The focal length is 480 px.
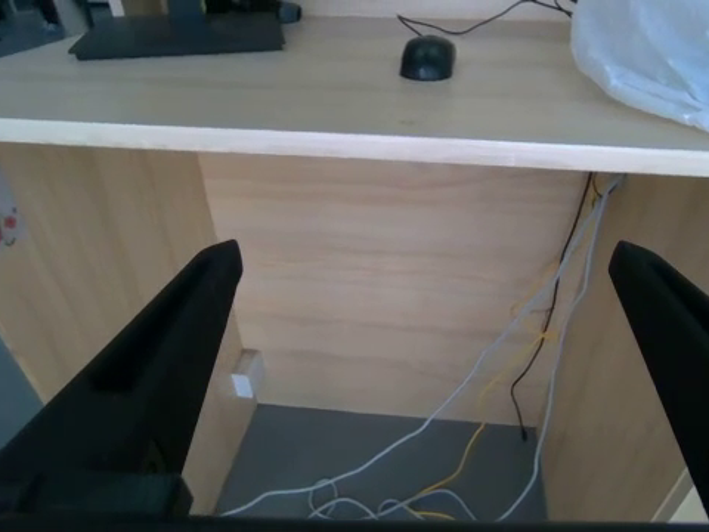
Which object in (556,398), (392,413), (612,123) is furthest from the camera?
(392,413)

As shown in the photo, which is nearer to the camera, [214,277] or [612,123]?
[214,277]

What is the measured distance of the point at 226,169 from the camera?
87.4 centimetres

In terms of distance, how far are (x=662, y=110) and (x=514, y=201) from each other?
19.29 inches

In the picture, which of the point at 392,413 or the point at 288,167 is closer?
the point at 288,167

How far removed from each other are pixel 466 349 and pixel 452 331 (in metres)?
0.057

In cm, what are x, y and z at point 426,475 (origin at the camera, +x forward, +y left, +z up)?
(106.6, -16.0, -47.6)

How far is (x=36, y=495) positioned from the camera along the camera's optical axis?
6.4 centimetres

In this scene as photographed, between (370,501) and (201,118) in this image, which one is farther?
(370,501)

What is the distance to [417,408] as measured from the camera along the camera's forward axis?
3.823ft

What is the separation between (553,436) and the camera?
39.19 inches

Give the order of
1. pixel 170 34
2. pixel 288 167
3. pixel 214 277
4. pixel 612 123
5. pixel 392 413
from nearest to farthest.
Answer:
pixel 214 277
pixel 612 123
pixel 170 34
pixel 288 167
pixel 392 413

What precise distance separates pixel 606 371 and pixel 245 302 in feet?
2.379

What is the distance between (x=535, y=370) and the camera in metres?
1.008

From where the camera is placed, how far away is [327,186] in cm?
86.5

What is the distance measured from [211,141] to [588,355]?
2.445 ft

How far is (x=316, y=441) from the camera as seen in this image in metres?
1.155

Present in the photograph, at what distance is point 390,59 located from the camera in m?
0.504

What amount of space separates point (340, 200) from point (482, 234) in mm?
266

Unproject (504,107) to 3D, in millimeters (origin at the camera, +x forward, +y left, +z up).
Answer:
(370, -116, 124)

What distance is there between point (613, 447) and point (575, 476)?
0.661 ft

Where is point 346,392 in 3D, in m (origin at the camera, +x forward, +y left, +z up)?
(1.181, 0.023, -0.315)

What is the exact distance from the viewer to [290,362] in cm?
115.7
